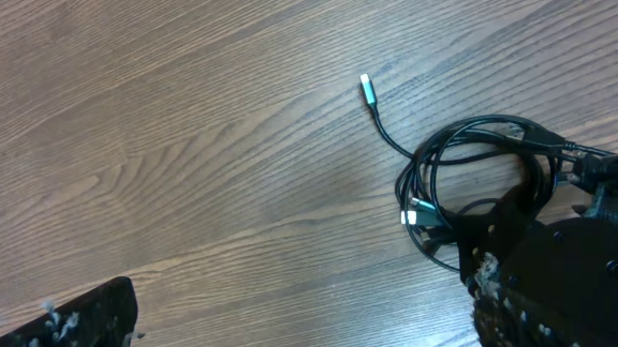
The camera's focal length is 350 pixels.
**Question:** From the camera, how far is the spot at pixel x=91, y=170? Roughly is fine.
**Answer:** About 42 centimeters.

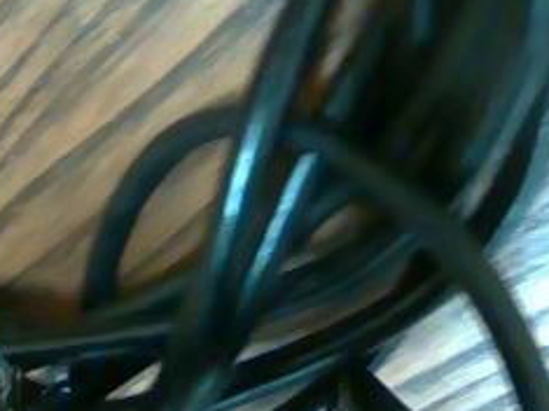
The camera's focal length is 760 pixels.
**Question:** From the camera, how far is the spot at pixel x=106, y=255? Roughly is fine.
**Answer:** About 11 centimeters.

